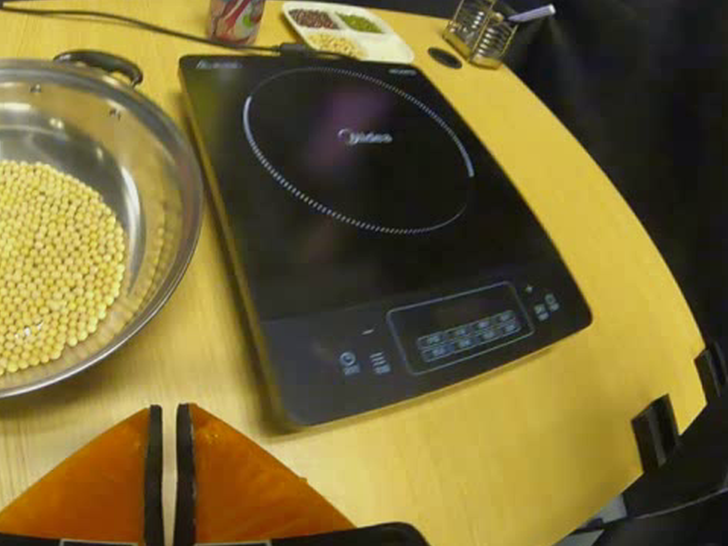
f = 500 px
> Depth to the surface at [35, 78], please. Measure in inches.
10.0 in
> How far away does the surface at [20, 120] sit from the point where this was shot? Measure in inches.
10.6 in
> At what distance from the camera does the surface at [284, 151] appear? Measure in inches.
12.1 in
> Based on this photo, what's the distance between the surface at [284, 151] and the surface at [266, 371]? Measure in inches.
6.6 in
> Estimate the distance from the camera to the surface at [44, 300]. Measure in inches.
9.3 in
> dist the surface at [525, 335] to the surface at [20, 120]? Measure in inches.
15.1 in
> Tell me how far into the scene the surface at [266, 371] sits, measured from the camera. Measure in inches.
8.8 in
